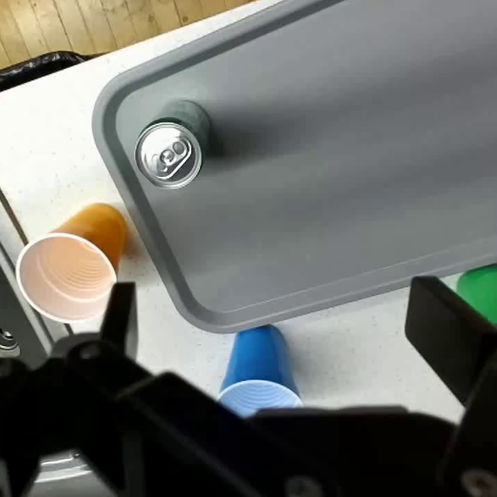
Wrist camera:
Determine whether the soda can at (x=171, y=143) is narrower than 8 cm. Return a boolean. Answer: true
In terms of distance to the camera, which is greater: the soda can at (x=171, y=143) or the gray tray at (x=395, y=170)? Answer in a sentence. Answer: Between the gray tray at (x=395, y=170) and the soda can at (x=171, y=143), the one that lies farther from the camera is the gray tray.
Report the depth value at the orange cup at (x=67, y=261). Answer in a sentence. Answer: The z-distance from the camera to the orange cup at (x=67, y=261) is 52.2 cm.
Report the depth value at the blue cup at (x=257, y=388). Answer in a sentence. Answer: In camera coordinates, the blue cup at (x=257, y=388) has a depth of 47.5 cm.
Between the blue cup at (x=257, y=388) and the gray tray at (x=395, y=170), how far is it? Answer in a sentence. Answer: Between the gray tray at (x=395, y=170) and the blue cup at (x=257, y=388), the distance is 24.8 cm.
